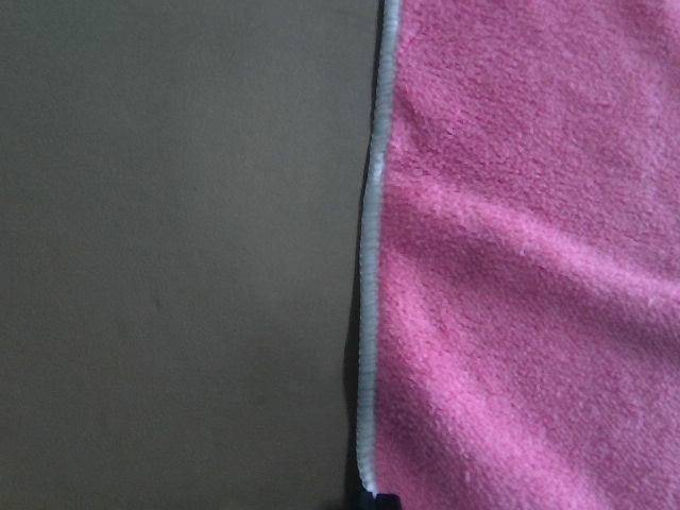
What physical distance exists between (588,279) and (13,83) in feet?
0.656

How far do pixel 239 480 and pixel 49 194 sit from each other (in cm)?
10.8

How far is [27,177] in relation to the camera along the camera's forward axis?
0.156 metres

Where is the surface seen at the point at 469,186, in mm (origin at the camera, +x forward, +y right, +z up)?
(171, 44, 25)

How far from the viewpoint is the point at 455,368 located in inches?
6.41

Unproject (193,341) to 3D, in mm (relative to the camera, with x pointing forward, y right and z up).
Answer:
(158, -47, -27)

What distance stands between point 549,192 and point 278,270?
0.098 metres

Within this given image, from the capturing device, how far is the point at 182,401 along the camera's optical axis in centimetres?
15.6

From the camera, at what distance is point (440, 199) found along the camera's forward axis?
0.167 m

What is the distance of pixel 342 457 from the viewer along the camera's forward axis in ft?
0.524

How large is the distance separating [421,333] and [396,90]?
0.083 m

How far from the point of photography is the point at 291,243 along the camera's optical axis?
0.539 ft

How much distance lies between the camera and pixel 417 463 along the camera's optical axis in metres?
0.158

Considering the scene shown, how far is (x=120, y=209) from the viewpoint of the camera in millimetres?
159

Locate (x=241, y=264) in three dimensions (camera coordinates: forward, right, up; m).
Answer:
(0.162, -0.032, -0.002)

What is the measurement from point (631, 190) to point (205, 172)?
0.492ft

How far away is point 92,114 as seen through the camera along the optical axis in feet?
0.526

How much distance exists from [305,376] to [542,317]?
82 mm
